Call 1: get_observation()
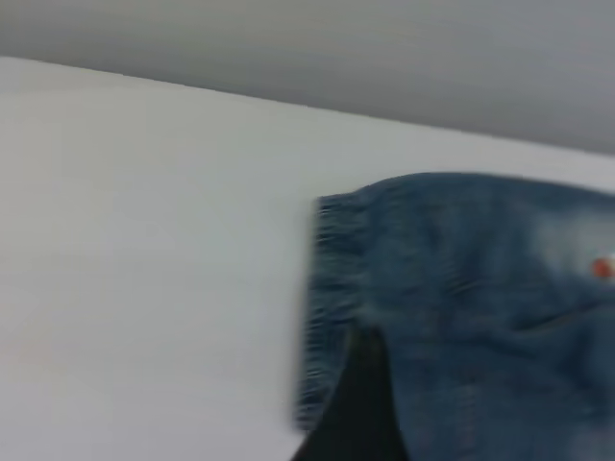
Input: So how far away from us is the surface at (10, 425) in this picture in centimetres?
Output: ~43.6 cm
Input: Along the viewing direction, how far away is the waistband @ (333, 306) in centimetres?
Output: ~52.7 cm
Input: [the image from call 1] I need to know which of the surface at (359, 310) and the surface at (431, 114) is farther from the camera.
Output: the surface at (431, 114)
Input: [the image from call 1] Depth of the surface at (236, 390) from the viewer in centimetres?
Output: ~48.2 cm
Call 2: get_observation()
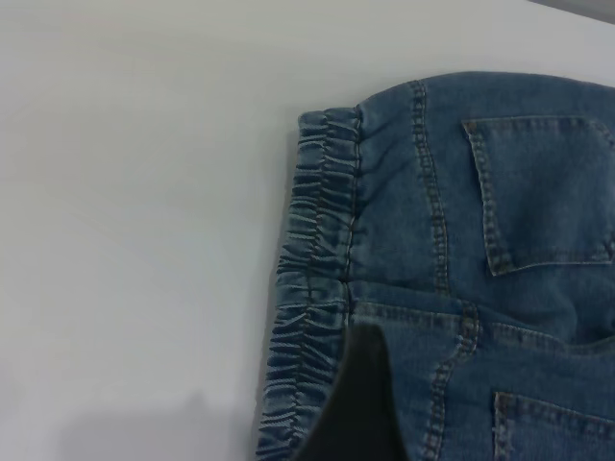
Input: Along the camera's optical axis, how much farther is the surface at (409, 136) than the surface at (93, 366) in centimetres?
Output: ~9.4 cm
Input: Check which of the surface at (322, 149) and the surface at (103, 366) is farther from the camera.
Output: the surface at (322, 149)
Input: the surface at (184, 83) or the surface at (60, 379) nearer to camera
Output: the surface at (60, 379)
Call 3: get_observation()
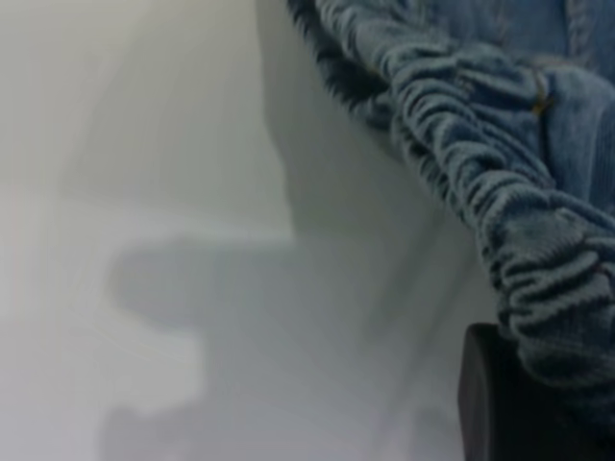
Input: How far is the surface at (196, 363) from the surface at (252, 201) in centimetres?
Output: ~6.4 cm
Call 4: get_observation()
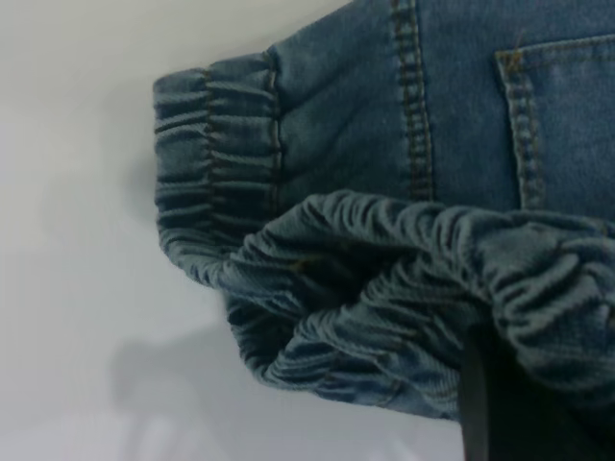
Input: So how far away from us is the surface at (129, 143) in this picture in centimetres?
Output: ~21.5 cm
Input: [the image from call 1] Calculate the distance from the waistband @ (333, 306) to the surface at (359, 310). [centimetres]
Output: ~2.4 cm
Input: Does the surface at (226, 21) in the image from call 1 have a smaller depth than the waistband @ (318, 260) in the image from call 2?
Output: no
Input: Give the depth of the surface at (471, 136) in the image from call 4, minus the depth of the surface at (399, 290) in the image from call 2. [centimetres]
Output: -12.0 cm
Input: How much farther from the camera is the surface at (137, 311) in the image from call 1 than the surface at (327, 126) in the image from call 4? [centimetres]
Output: 29.0 cm
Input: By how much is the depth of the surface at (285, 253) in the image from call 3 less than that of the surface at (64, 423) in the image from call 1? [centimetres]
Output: 22.0 cm
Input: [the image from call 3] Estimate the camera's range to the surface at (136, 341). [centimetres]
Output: ~21.3 cm
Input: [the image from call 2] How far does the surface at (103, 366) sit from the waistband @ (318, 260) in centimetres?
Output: ~13.5 cm
